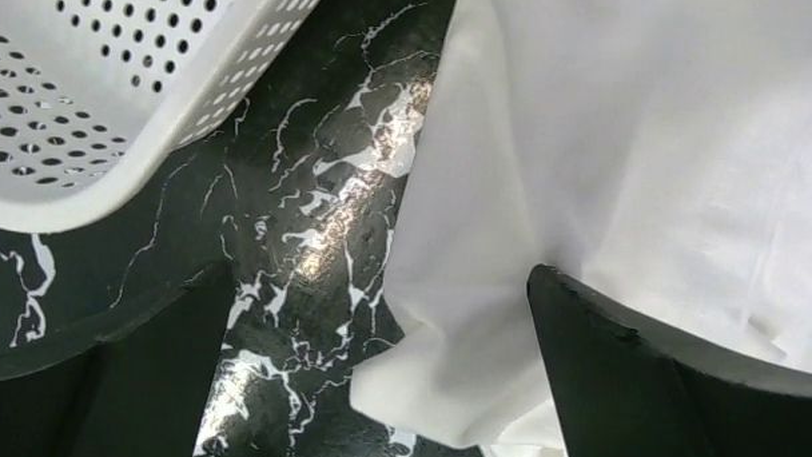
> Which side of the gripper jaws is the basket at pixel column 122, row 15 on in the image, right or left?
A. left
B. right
A
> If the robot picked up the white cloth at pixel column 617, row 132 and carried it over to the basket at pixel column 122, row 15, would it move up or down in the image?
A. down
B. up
B
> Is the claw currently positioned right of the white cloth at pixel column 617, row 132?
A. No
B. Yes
A
